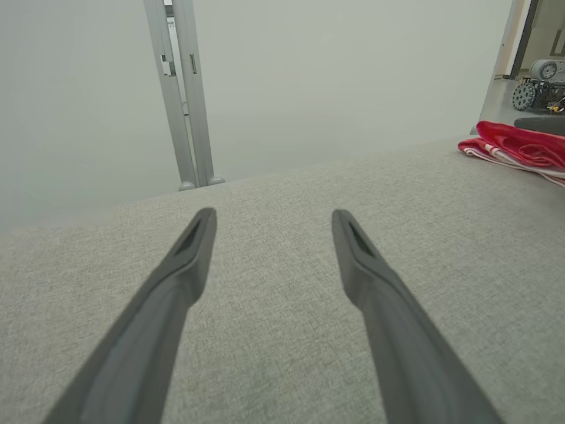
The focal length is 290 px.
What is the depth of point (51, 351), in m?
0.160
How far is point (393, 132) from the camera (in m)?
0.854
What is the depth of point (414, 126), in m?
0.876
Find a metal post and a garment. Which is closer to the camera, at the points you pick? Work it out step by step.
Metal post: at (183, 95), depth ~ 58.4 cm
Garment: at (546, 155), depth ~ 33.1 cm
Depths: 33.1 < 58.4
Closer: garment
